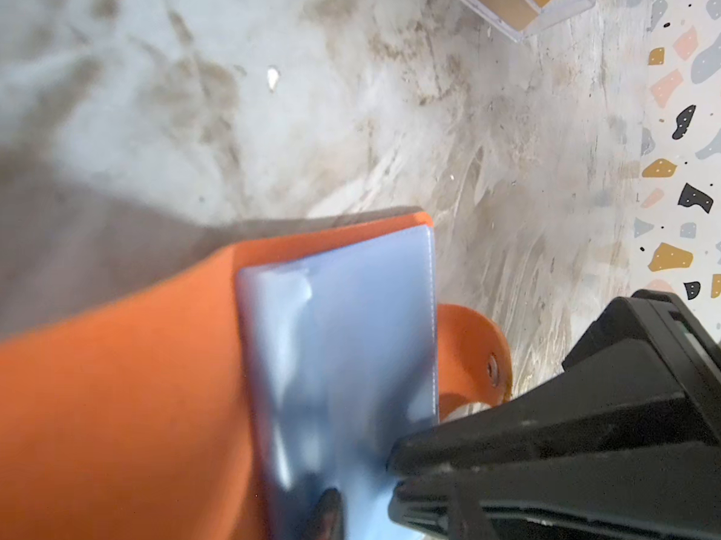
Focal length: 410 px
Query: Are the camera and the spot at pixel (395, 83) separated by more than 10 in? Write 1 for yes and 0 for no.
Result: 0
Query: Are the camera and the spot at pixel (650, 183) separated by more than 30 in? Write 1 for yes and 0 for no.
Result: 0
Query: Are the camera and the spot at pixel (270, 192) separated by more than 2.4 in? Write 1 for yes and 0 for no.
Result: 1
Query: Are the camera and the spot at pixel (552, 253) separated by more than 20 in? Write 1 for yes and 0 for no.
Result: 0
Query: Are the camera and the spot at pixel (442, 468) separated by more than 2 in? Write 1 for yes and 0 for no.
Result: 1
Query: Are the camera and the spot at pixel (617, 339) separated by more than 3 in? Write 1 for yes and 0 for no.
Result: 1
